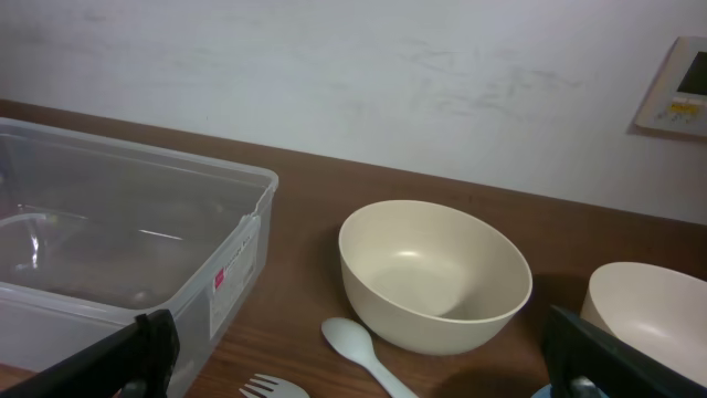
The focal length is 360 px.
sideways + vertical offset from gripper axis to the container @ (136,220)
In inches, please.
9.1 in to the left, 4.3 in down
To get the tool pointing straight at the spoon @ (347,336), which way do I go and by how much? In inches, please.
0.1 in to the left, 6.1 in down
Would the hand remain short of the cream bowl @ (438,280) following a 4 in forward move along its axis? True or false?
true
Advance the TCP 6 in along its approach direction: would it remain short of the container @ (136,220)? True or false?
true
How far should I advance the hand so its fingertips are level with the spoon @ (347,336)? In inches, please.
5.8 in
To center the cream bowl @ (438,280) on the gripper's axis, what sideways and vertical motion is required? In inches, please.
3.6 in to the right, 6.5 in down
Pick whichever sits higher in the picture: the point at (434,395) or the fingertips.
the fingertips
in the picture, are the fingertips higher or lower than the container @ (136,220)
lower
